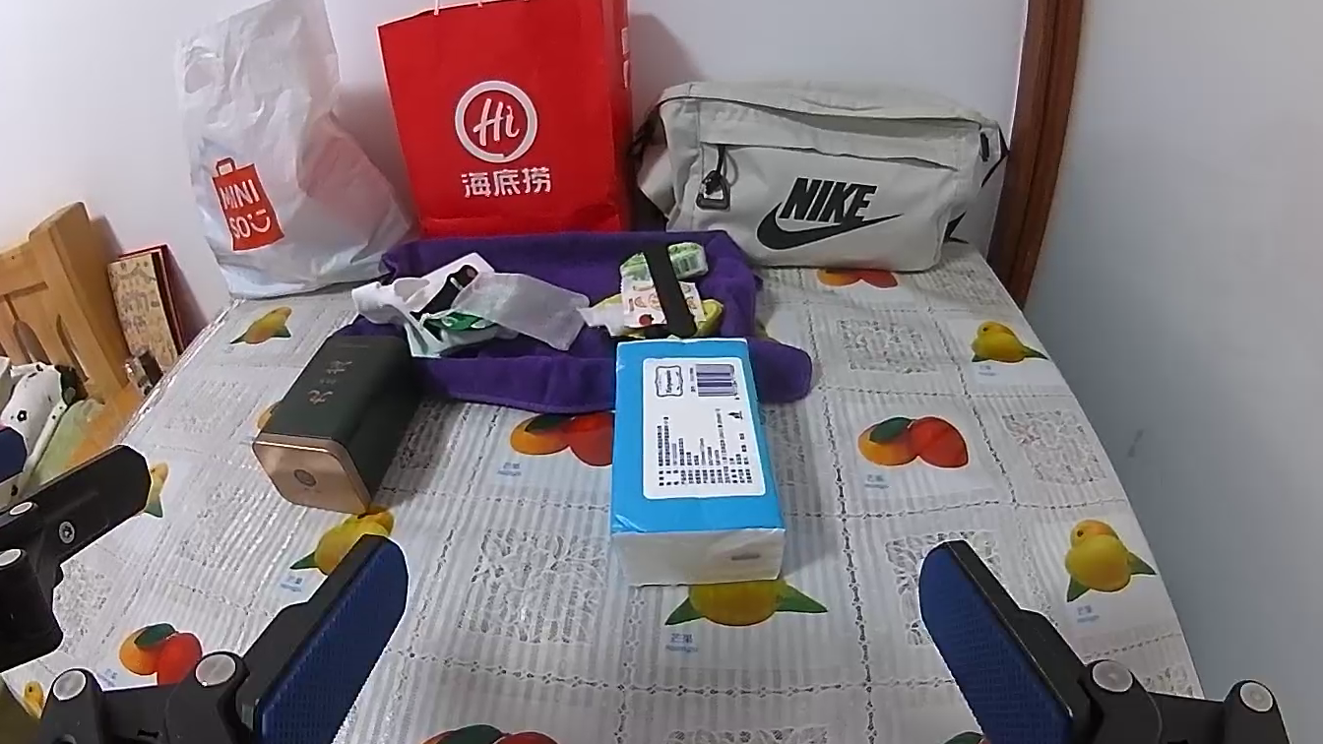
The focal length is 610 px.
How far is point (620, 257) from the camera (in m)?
0.60
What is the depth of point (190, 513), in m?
0.36
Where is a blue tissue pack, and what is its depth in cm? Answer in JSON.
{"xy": [692, 509], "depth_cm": 30.3}
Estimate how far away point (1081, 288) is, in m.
0.59
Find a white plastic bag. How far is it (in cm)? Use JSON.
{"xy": [298, 212], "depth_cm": 51.5}
